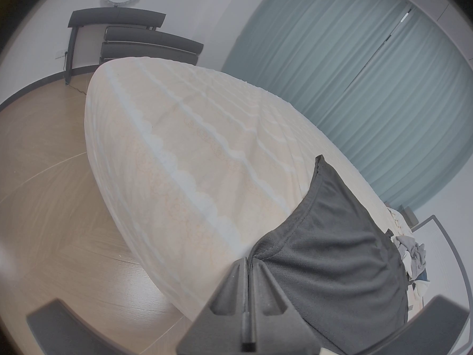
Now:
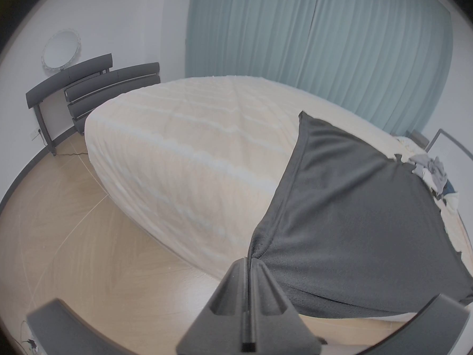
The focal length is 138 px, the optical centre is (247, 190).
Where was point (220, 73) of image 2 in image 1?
[254, 82]
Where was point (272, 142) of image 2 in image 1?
[277, 190]
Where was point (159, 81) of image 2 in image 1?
[194, 62]
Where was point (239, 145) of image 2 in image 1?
[236, 182]
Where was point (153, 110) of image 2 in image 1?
[163, 89]
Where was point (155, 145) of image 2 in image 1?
[137, 137]
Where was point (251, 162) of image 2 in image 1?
[241, 214]
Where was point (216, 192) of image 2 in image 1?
[182, 239]
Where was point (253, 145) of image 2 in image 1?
[253, 187]
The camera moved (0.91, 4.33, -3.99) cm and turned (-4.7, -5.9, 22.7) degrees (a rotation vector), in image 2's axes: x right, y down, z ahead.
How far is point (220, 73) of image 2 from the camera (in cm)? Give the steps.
Match in image 1: (254, 82)
Lens distortion: too large to triangulate
Depth ≈ 149.9 cm
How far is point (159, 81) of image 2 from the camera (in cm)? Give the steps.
Match in image 1: (194, 62)
Lens distortion: too large to triangulate
Depth ≈ 134.3 cm
